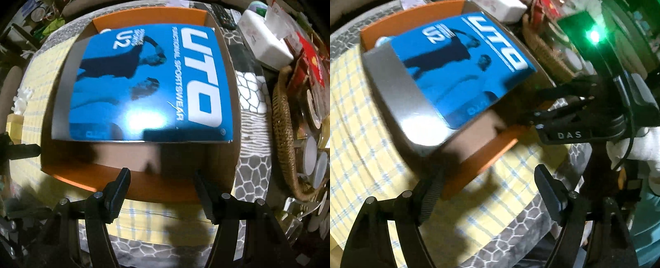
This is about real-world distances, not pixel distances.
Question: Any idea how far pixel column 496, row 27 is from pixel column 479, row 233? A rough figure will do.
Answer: 373 mm

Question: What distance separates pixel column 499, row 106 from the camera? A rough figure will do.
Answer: 273 mm

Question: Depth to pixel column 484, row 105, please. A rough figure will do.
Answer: 165 mm

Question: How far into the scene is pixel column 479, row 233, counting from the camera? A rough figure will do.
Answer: 202 mm

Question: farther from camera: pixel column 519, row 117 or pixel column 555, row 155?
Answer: pixel column 555, row 155

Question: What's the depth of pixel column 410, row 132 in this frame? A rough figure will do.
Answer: 125 mm

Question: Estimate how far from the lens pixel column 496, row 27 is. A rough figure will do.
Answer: 207 mm

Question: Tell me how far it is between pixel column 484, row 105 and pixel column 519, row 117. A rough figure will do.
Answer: 50 mm

